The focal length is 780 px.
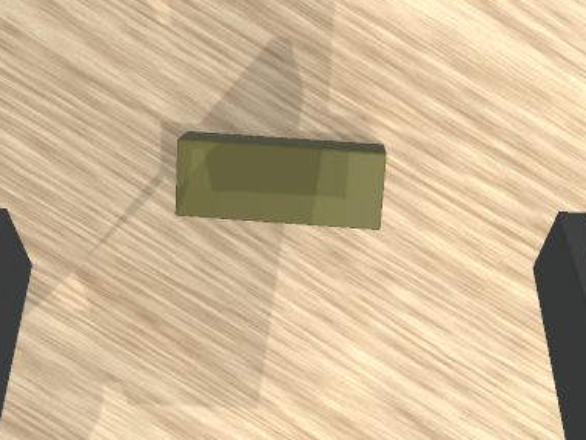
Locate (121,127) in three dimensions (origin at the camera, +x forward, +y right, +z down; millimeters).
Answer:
(200, -44, -24)

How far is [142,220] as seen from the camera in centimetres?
20.6

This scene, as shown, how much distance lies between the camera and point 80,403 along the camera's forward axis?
22.1 cm

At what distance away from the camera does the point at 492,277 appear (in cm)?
20.5

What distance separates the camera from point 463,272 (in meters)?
0.205

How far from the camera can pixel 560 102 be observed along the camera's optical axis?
193 mm

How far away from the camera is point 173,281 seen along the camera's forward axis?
0.210 m

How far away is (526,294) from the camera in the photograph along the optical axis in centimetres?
20.6

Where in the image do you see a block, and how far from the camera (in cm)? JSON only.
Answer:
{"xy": [279, 179], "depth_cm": 18.7}

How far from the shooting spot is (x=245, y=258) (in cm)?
20.8
